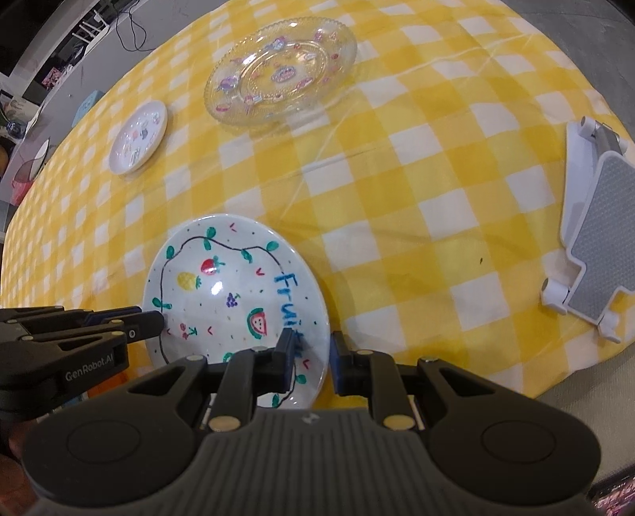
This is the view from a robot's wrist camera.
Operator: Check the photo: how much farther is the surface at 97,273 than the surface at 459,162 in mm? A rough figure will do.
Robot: 101
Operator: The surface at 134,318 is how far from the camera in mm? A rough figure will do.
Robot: 163
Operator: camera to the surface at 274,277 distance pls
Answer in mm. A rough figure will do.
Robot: 162
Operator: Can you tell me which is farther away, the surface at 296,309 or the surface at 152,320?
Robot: surface at 152,320
